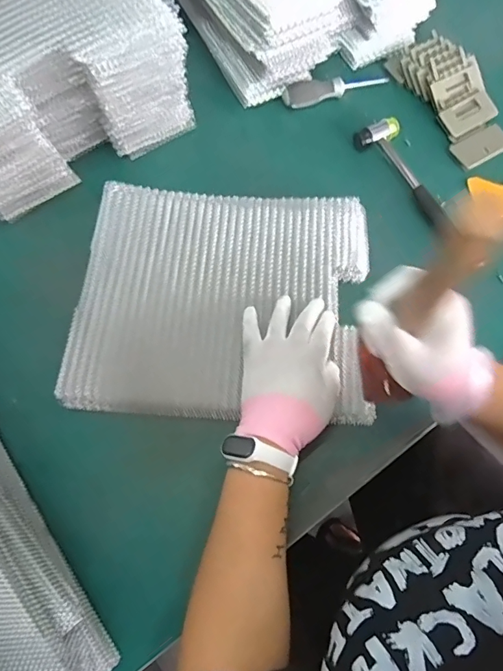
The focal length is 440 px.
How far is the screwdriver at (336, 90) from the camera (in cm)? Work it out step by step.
Edges: (283, 103), (386, 77)
Actual size across the view ≈ 15.0 cm
Size in the image = √((386 - 283)² + (103 - 77)²) = 106 px
Distance from the camera = focal length × actual size / size in the image = 440 × 15.0 / 106 = 62.3 cm
